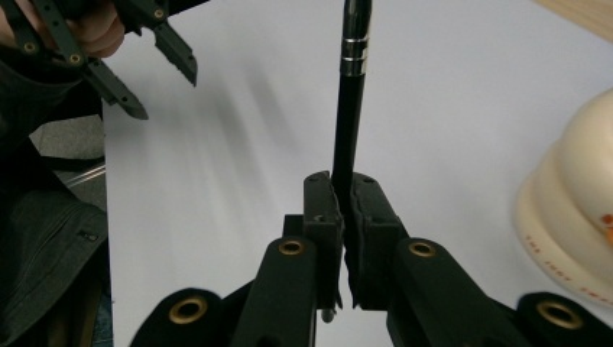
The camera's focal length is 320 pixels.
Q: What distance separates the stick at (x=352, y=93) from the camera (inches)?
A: 3 in
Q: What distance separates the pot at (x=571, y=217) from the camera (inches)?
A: 6 in
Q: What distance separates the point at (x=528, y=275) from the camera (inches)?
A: 8 in
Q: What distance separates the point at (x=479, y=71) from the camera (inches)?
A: 12 in
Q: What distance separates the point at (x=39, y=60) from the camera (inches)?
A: 8 in
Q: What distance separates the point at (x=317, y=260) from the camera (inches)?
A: 3 in
